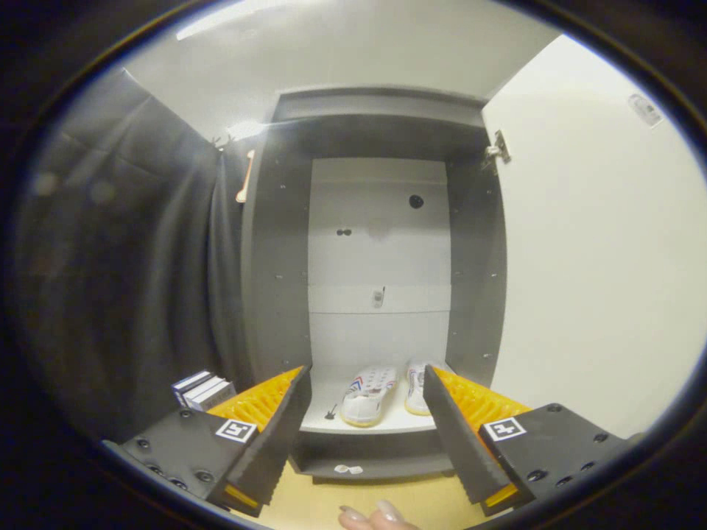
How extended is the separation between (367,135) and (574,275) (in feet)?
1.464

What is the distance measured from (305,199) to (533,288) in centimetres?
49.8

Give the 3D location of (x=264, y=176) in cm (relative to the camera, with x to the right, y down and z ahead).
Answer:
(-13.2, -14.9, 31.6)

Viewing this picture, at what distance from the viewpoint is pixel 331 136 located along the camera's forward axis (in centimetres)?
42.4

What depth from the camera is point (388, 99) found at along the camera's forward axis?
31.1cm

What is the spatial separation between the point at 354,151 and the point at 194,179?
0.668m

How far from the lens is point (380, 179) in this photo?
0.585 m

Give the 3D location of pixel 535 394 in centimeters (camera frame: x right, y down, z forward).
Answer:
(22.1, 18.3, 18.9)

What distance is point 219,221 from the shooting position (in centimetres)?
80.0

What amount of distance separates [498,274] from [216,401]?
70.9 cm

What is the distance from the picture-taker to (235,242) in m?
0.782

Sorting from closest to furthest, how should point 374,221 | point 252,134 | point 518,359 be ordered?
point 518,359, point 374,221, point 252,134

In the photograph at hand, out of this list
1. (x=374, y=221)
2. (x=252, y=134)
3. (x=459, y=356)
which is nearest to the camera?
(x=459, y=356)

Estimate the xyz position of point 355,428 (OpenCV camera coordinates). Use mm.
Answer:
(-4, 294, 296)

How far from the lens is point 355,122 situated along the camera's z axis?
1.166 feet

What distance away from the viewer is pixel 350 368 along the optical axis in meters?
0.550

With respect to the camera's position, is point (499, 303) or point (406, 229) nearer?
point (499, 303)

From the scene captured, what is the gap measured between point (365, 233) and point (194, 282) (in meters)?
0.621

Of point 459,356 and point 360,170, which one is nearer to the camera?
point 459,356

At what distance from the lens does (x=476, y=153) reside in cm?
37.8

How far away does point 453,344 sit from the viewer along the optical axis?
509 millimetres

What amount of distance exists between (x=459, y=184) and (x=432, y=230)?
5.92 inches

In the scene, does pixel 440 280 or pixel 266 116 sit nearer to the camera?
pixel 266 116
